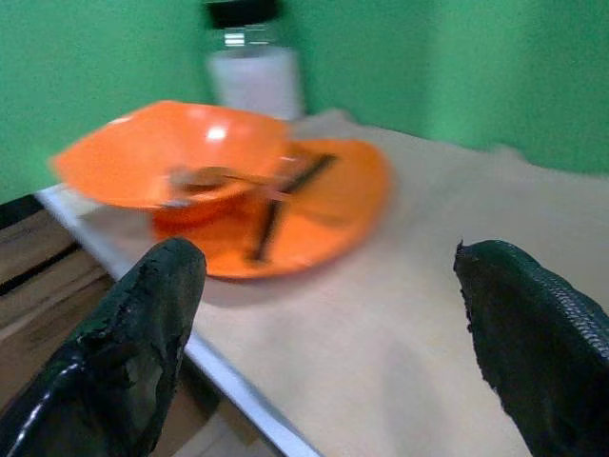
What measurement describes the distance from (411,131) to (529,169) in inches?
5.27

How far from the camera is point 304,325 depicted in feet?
0.816

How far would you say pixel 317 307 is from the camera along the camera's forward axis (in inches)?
10.19

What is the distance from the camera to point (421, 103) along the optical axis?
1.384 feet

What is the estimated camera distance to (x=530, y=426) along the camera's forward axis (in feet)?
0.236

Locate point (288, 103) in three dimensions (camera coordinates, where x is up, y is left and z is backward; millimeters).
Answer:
(156, 22, -499)

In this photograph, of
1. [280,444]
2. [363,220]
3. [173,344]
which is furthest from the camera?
[363,220]

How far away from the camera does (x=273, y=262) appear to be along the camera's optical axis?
0.961 ft

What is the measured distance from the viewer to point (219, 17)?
1.414 ft

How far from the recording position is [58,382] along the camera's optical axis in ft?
0.172

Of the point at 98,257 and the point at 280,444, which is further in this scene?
the point at 98,257

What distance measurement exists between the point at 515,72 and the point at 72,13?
462 millimetres

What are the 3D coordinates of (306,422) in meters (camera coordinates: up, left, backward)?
(-0.102, -0.001, -0.199)

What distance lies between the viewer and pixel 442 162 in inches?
15.45

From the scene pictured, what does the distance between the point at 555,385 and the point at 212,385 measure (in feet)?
0.652

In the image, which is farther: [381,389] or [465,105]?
[465,105]

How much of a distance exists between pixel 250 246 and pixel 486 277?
0.245 m
